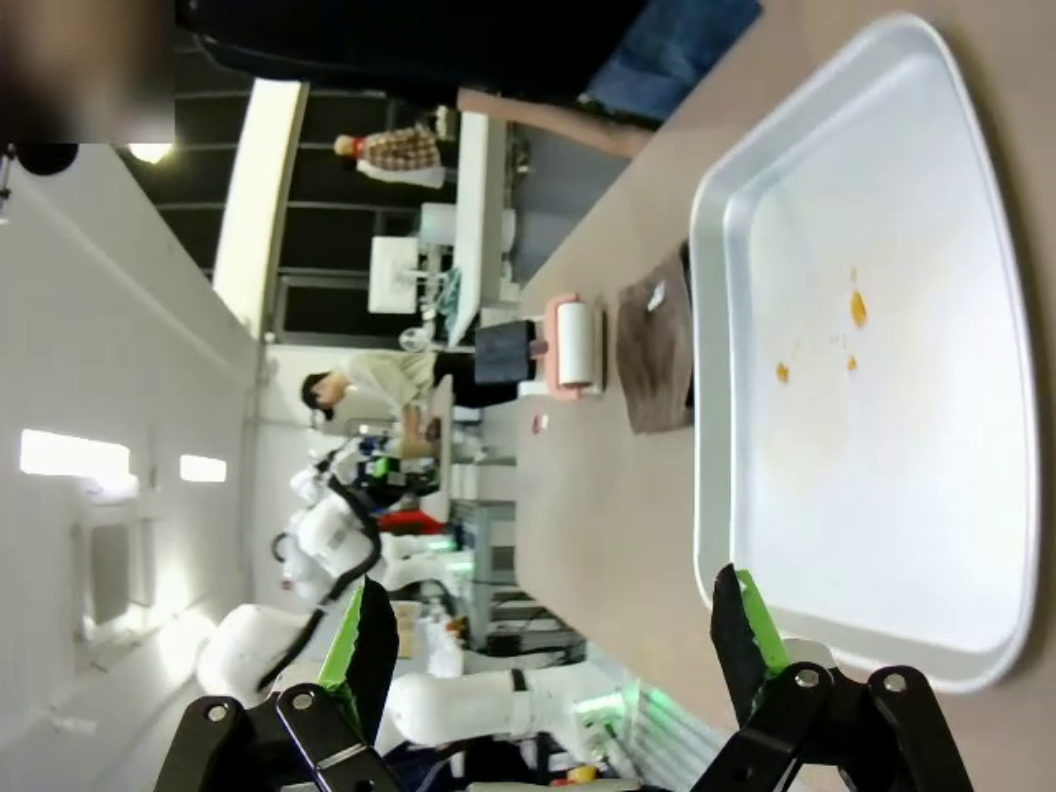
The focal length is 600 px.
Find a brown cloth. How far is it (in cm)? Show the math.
Pixel: (654, 339)
Opposite edges: (654, 269), (654, 433)
Span in the image = 433 − 269 = 164 px
Physical span ≈ 16.7 cm
Distance from the camera = focal length × physical span / span in the image = 600 × 16.7 / 164 = 61.1 cm
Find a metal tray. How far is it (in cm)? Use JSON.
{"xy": [867, 454], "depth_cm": 32.3}
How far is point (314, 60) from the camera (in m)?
0.566
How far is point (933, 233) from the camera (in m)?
0.268
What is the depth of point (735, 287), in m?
0.471
